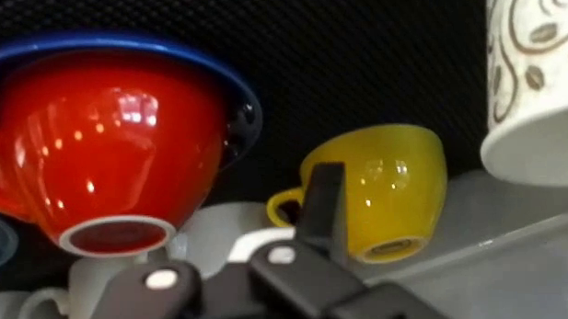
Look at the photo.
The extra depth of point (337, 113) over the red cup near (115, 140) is ninety-three millimetres.
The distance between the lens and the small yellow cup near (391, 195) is three hundred ninety-two millimetres.
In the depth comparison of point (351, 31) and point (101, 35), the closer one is point (101, 35).
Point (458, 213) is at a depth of four hundred seventy-six millimetres.
